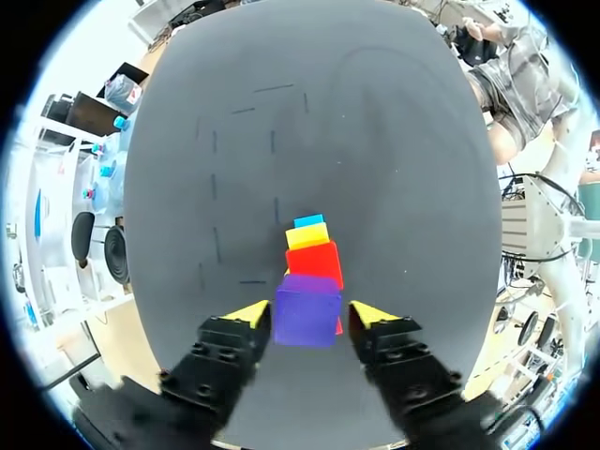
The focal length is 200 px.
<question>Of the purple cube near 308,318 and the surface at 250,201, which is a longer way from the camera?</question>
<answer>The surface at 250,201</answer>
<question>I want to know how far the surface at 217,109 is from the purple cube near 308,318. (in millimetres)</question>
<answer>298 mm</answer>
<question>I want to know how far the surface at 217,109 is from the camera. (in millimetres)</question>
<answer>233 mm</answer>
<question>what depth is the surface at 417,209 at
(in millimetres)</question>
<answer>228 mm</answer>
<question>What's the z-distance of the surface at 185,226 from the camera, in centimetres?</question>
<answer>23.8 cm</answer>
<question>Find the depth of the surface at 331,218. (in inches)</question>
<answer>9.1 in</answer>
